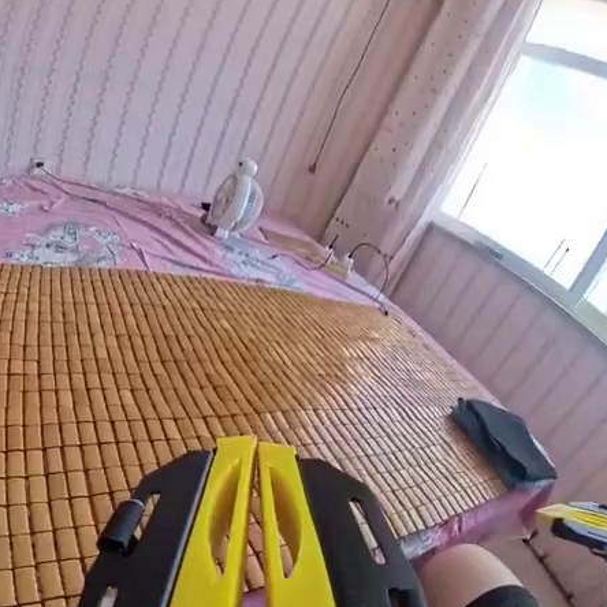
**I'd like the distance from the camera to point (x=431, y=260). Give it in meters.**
2.48 metres

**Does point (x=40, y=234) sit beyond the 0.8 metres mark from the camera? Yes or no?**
Yes

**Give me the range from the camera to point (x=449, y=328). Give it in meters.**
2.30 metres

